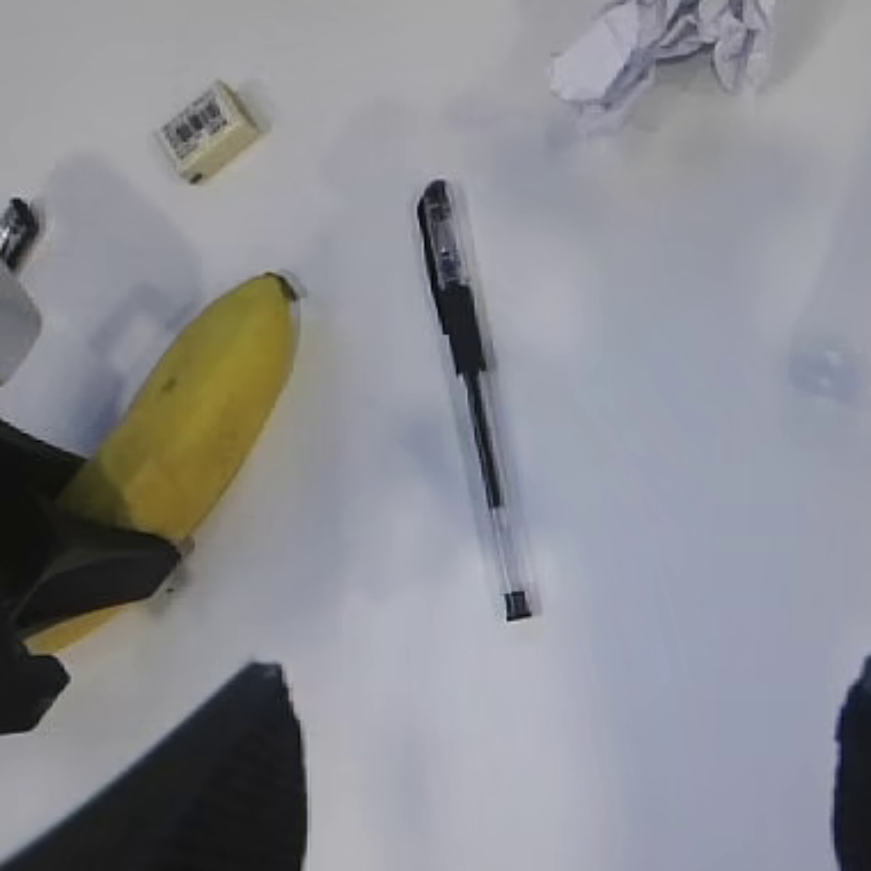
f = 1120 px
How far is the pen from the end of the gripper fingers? 10.2 inches.
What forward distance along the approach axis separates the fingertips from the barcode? 12.7 inches.
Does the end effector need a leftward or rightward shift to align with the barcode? Left.
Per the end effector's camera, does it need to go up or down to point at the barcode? Up.
